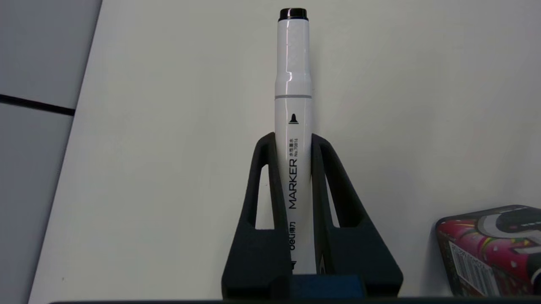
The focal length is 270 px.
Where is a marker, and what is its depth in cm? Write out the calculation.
Pixel: (293, 106)
Opposite edges: (275, 141), (311, 140)
Apparent span = sqrt((311 - 275)^2 + (141 - 140)^2) = 36 px
Real span: about 1.6 cm
Distance from the camera = focal length * real span / apparent span = 270 * 1.6 / 36 = 12.0 cm
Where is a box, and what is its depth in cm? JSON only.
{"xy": [493, 253], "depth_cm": 9.0}
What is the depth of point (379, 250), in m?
0.074
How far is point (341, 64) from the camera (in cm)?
15.3
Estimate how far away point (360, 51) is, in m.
0.151
